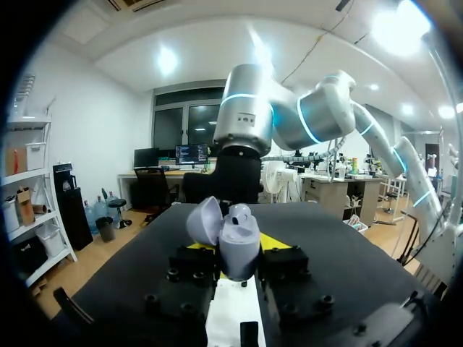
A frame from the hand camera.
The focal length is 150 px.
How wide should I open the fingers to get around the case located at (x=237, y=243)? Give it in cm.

2.7

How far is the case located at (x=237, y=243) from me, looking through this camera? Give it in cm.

8.8

